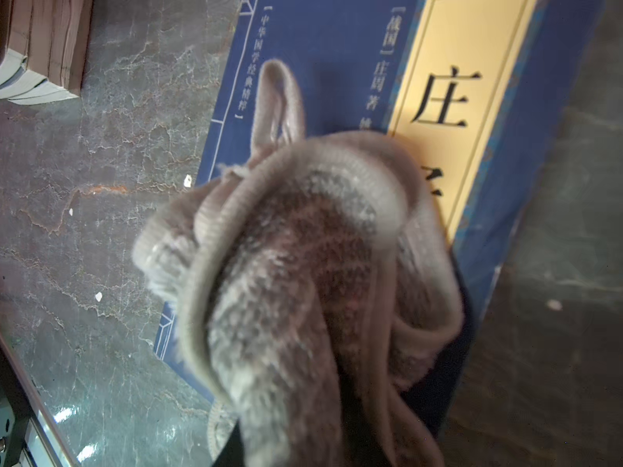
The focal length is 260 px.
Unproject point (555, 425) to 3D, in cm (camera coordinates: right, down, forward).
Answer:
(7.2, 5.3, 8.0)

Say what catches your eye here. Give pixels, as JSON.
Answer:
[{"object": "fluffy grey cloth", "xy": [297, 262]}]

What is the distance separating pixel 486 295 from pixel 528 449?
0.047m

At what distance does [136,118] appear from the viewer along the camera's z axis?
181 millimetres

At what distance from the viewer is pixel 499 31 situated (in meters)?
0.080

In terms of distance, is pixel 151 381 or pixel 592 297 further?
pixel 151 381

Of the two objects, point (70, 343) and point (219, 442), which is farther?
point (70, 343)

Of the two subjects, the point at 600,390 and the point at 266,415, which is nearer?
the point at 266,415

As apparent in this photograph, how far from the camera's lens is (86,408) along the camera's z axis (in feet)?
0.620

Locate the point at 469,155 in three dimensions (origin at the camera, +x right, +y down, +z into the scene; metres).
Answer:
(0.048, -0.022, 0.081)

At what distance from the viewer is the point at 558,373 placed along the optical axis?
0.080 m

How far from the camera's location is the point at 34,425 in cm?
22.1

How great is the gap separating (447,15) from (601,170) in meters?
0.064

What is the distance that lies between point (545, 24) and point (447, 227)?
5.9cm

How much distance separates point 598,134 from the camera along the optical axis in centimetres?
7.9

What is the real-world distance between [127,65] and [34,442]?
0.302 metres

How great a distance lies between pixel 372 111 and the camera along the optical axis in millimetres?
98

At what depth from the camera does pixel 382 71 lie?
9.6 cm
